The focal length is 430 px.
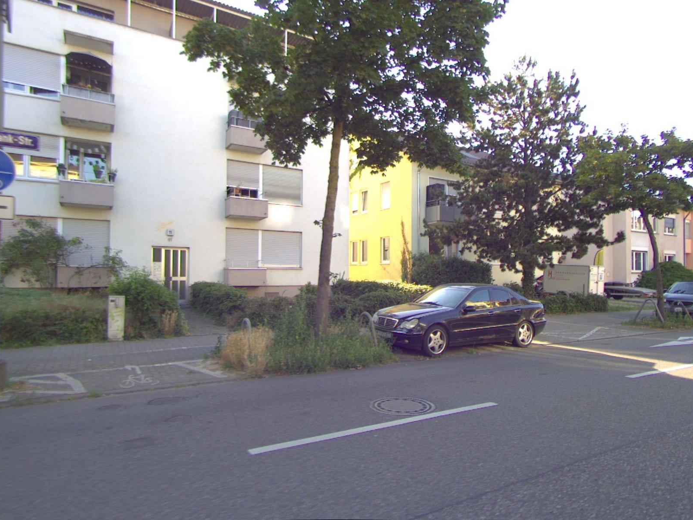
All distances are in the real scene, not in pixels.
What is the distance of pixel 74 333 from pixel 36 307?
1.08m

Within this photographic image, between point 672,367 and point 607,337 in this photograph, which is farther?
point 607,337

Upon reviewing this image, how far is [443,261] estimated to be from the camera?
21.0 meters

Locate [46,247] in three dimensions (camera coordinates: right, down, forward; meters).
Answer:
(-9.78, -0.39, 13.76)

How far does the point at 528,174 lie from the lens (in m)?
18.1

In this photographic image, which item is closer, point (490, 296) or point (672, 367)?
point (672, 367)

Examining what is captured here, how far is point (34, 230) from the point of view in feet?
47.5

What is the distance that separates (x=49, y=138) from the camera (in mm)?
15022

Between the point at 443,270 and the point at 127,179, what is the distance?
14309 millimetres

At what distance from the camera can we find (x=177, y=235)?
1706 centimetres

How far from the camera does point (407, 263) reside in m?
23.4

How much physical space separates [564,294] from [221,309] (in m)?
14.1

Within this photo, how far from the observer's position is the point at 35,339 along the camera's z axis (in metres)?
8.68

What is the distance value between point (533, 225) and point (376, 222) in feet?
30.5

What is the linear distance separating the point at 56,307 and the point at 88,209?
24.9 ft

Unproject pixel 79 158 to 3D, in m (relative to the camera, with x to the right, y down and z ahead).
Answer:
(-10.42, -3.82, 16.55)

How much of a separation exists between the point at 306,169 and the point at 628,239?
89.5 ft

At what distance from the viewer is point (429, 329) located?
863 cm

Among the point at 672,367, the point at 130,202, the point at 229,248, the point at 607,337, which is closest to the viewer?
the point at 672,367

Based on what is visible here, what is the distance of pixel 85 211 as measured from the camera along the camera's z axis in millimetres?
15446

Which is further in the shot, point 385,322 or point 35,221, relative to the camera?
point 35,221

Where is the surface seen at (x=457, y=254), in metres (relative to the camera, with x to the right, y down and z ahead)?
(6.54, -0.30, 25.18)

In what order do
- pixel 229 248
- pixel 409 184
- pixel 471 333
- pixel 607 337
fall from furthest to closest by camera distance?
pixel 409 184
pixel 229 248
pixel 607 337
pixel 471 333
